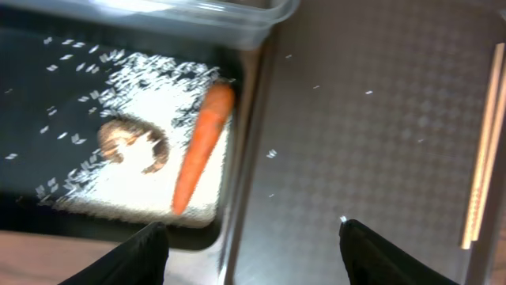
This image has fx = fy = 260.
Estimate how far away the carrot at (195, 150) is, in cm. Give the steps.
True size ≈ 12.5 cm
Opposite edges: (172, 203), (226, 84)
Apparent size = √((226 - 172)² + (203 - 84)²) = 131 px
Distance = focal length × true size / apparent size = 260 × 12.5 / 131 = 24.8 cm
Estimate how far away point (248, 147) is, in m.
0.26
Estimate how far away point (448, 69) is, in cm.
28.9
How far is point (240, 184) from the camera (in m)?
0.26
